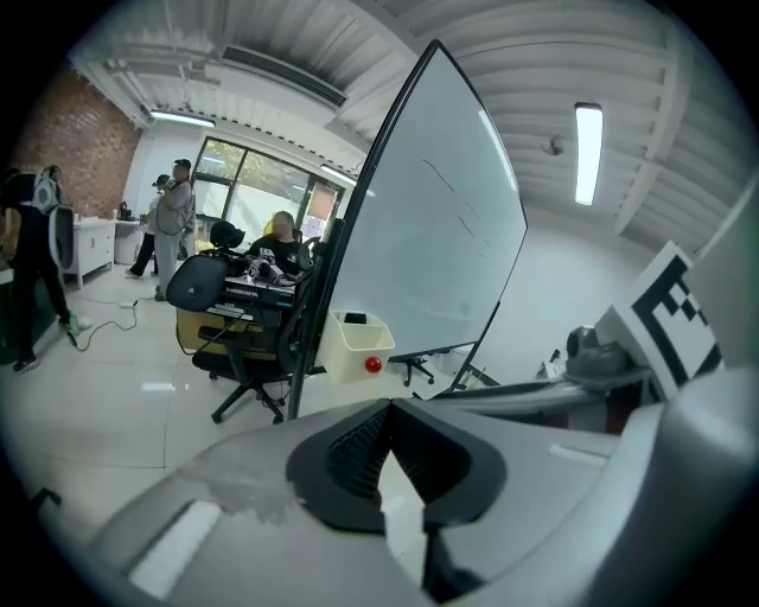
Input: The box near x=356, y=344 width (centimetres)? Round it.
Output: 13 cm
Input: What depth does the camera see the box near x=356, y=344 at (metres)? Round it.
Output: 0.36 m.
